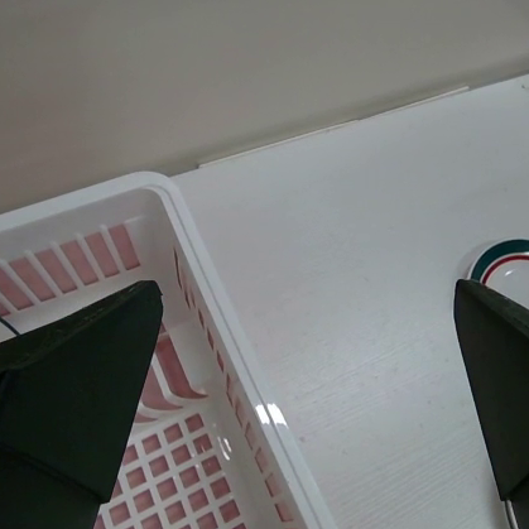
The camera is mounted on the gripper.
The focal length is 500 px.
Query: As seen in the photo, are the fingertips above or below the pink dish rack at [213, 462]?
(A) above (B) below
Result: (A)
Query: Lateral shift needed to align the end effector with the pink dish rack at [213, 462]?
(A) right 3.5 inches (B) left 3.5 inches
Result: (B)
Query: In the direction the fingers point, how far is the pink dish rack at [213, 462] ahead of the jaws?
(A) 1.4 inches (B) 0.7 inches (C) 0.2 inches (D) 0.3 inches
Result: (A)
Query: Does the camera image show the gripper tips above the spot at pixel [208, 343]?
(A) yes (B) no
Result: (A)
